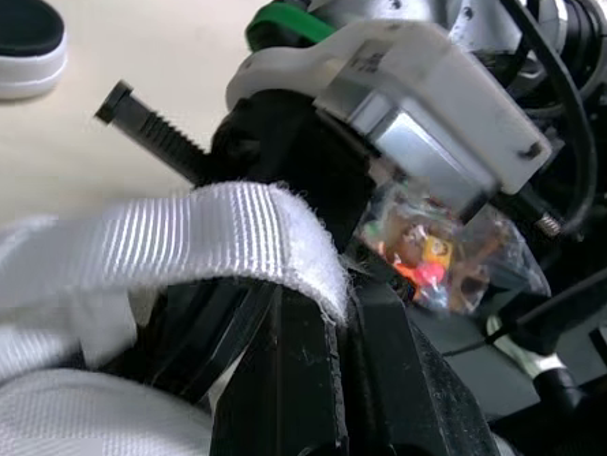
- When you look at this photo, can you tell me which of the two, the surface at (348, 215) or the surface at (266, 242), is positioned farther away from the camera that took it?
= surface at (348, 215)
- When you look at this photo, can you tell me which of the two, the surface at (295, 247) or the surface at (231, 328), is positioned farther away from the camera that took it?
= surface at (231, 328)
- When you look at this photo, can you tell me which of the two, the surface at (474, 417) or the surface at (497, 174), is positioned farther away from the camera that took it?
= surface at (497, 174)
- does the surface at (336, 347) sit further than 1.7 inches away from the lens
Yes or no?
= Yes.
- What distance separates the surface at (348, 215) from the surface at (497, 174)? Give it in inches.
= 2.0
